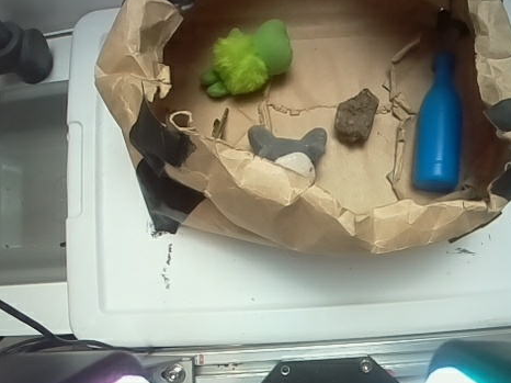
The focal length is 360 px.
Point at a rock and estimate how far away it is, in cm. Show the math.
Pixel: (355, 116)
Edges: (347, 144), (362, 90)
Apparent span = sqrt((362 - 347)^2 + (144 - 90)^2) = 56 px
True span ≈ 4.1 cm
Distance from the camera = focal length * true span / apparent span = 360 * 4.1 / 56 = 26.4 cm
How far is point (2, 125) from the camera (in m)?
0.308
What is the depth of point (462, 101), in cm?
27.7
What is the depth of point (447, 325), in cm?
28.2
